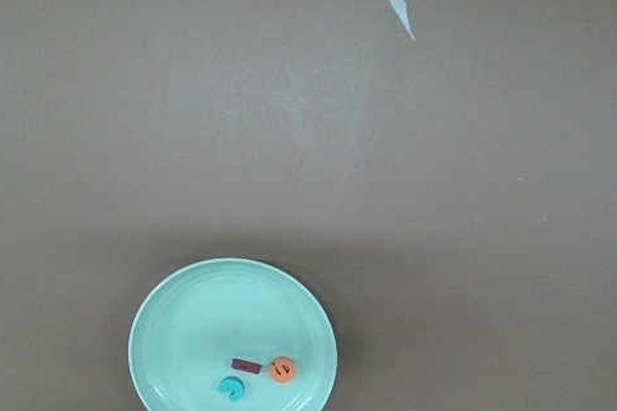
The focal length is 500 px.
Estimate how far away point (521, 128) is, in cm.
44.0
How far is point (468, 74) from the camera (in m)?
0.43
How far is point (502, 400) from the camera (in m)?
0.50
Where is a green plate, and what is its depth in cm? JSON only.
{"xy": [219, 311], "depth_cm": 48.4}
